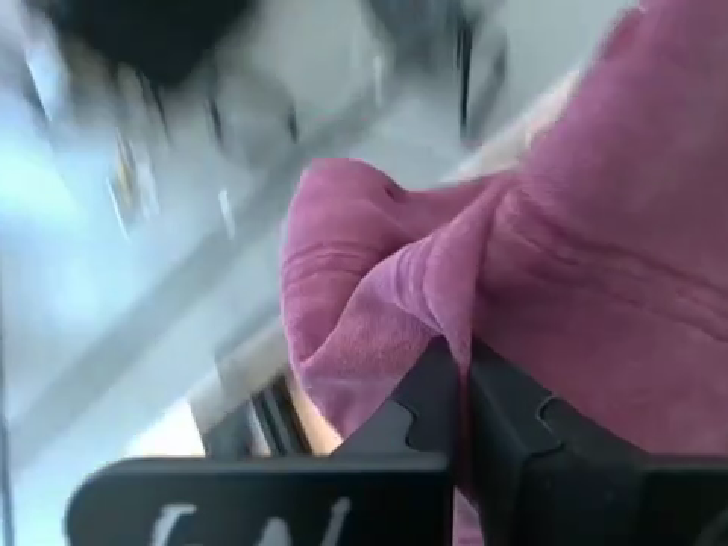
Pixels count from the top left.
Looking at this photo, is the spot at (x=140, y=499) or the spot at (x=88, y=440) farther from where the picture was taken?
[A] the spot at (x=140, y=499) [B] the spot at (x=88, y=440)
B
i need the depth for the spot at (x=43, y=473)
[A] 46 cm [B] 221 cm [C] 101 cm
B
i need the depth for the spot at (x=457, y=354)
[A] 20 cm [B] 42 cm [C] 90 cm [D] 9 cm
D
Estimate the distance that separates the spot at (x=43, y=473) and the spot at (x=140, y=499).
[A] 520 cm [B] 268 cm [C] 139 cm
B
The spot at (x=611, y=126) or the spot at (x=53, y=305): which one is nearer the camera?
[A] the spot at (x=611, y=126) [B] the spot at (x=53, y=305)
A
